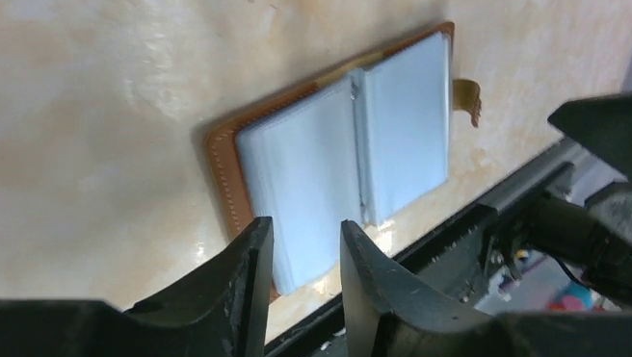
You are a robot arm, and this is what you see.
What is the distance between the camera and the surface at column 278, row 147 (inches)?

6.8 inches

How far is the surface at column 67, row 150 located from the surface at column 23, row 285 (inches)?

1.9 inches

For the surface at column 221, row 330 and the surface at column 67, row 150, whose distance to the camera is larger?

The surface at column 67, row 150

Depth reading at the surface at column 37, row 144 (inches)?

4.7 inches

Depth reading at the surface at column 245, row 114 (inches)?

6.4 inches

From the camera, how far is the surface at column 23, row 285 (inches)?

5.2 inches

What depth does the camera see the surface at column 475, row 133 at (inches)?

12.5 inches

